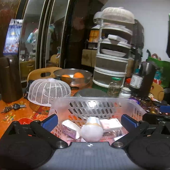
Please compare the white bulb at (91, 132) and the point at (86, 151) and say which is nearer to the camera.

The point at (86, 151) is the nearer one.

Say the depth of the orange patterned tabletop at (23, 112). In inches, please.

Somewhere near 15.1 inches.

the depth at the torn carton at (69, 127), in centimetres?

Close to 28.0 centimetres.

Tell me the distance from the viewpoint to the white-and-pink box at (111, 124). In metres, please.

The depth is 0.309 metres.

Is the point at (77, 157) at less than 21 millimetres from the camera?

No.

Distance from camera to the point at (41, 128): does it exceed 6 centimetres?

Yes.

